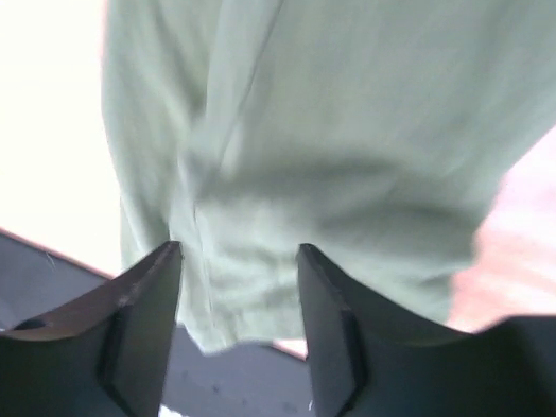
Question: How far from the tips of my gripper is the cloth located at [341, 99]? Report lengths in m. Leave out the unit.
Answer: 0.099

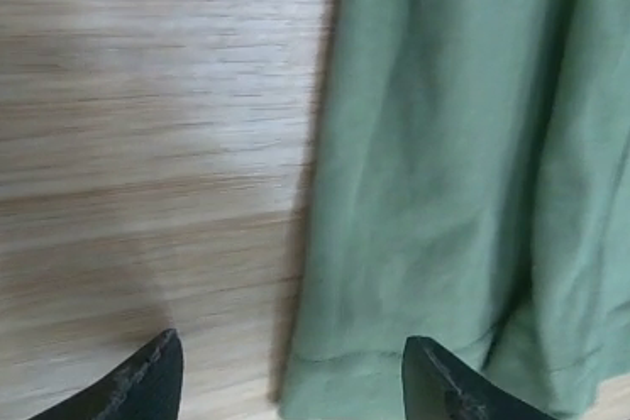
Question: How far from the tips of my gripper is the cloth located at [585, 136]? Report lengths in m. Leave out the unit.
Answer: 0.085

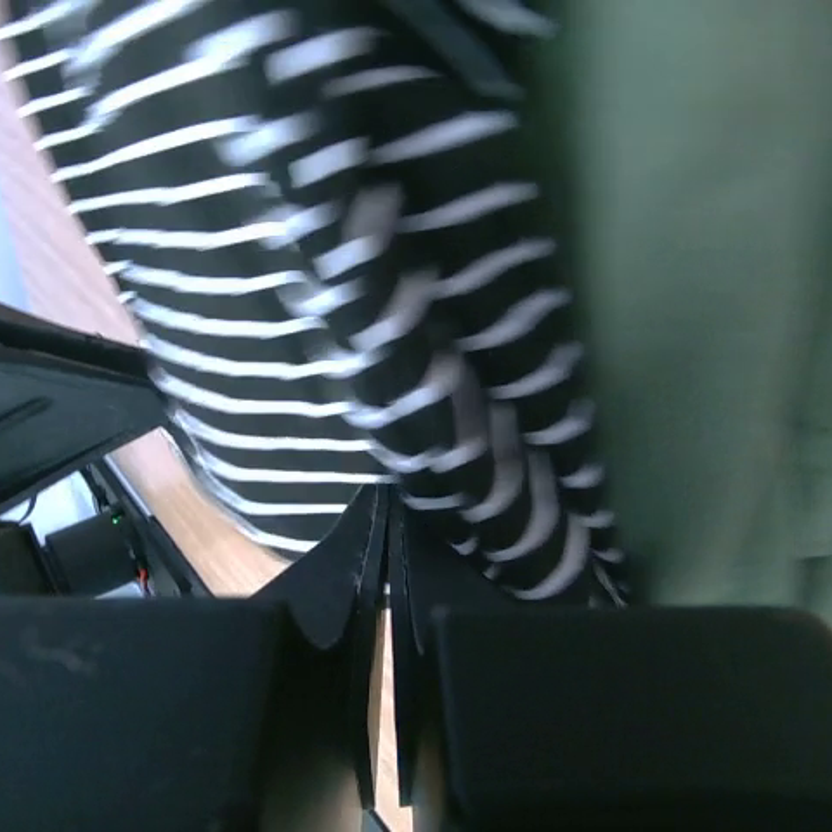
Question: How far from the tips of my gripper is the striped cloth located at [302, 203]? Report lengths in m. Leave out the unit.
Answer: 0.068

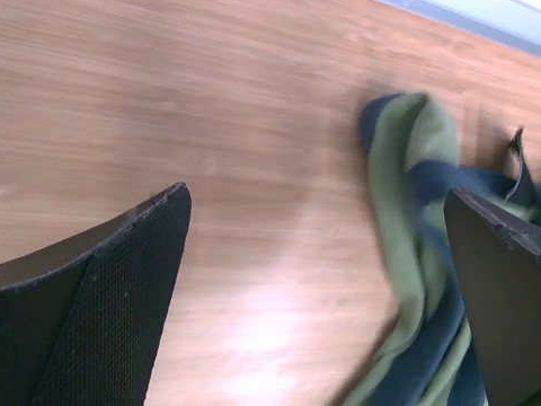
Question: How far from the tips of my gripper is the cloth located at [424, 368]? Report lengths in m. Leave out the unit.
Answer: 0.109

